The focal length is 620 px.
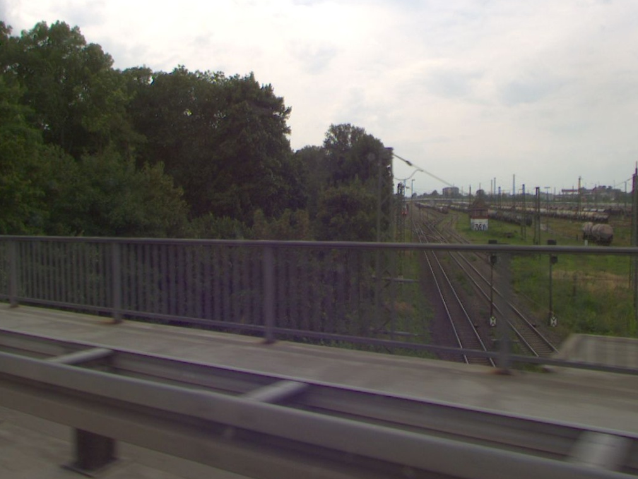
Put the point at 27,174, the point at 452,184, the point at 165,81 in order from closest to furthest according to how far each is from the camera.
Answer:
the point at 452,184 < the point at 27,174 < the point at 165,81

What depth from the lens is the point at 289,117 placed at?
6185 centimetres

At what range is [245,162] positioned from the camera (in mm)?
55951

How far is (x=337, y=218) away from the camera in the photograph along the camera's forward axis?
39.7 m

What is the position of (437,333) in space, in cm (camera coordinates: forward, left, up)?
(4611, -874, -669)

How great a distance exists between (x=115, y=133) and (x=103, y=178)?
2309 centimetres

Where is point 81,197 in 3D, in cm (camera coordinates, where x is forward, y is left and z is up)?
(3367, 1291, 222)

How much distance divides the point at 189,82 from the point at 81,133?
1117 centimetres

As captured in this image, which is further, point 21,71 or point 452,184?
point 21,71

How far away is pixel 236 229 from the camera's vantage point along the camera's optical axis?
5028 cm

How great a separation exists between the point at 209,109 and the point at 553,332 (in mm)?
36791

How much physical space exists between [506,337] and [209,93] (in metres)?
37.9

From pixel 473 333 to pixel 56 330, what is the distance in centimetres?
4224

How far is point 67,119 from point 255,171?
17185 millimetres

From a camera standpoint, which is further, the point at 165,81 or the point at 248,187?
the point at 165,81

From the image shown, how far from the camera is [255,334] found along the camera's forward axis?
2474cm

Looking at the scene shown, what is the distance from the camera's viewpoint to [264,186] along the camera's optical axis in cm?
5443

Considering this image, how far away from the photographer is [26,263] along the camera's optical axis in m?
8.74

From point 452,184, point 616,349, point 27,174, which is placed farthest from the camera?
point 616,349

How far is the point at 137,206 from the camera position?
3664cm

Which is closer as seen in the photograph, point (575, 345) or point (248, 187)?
point (575, 345)

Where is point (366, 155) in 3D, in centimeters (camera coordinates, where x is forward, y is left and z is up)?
(7072, -548, 933)

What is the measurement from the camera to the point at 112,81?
1858 inches
